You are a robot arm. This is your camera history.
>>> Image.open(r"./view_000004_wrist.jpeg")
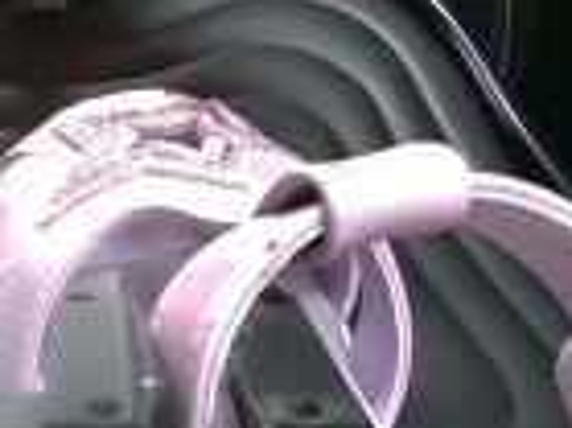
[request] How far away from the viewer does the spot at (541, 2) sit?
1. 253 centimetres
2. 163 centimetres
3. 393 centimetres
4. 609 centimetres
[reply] 2
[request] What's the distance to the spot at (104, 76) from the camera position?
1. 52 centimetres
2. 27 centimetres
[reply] 2
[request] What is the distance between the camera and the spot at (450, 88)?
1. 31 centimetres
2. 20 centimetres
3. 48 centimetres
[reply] 1
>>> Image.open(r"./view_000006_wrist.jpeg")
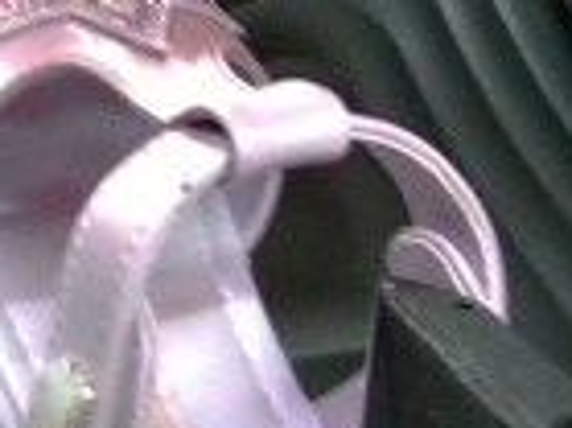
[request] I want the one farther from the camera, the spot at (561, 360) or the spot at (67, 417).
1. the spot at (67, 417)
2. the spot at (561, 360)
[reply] 2
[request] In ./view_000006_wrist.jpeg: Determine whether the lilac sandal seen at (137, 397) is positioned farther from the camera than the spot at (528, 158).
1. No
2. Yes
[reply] 1
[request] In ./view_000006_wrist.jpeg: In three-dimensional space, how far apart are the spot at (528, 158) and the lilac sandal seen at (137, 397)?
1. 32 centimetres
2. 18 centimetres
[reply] 2
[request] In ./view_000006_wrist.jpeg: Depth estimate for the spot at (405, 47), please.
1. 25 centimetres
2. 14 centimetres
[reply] 1
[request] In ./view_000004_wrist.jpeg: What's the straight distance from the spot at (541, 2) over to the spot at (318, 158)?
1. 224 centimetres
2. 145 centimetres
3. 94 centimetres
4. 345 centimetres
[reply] 2
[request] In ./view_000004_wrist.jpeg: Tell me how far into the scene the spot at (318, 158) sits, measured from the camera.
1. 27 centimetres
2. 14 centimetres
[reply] 1
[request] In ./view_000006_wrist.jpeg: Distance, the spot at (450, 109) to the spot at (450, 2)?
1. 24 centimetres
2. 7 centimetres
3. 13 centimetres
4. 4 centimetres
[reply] 4
